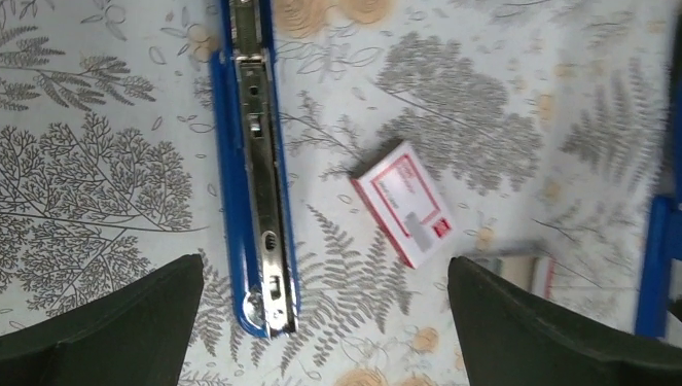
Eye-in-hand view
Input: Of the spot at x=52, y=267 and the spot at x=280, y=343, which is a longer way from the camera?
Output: I'd go with the spot at x=280, y=343.
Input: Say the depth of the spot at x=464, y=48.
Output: The depth is 27.0 cm.
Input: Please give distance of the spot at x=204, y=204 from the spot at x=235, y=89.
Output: They're about 6.3 cm apart.
